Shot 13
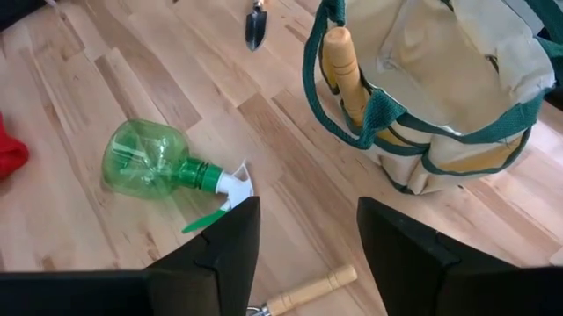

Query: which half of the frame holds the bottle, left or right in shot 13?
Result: Left.
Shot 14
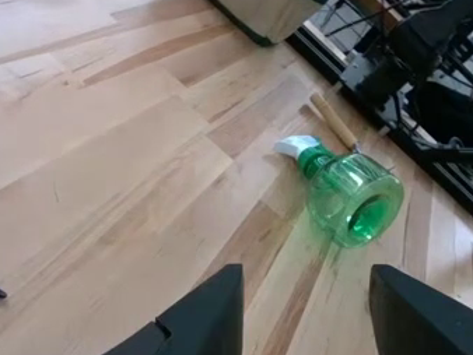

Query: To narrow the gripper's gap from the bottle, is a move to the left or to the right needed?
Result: Right.
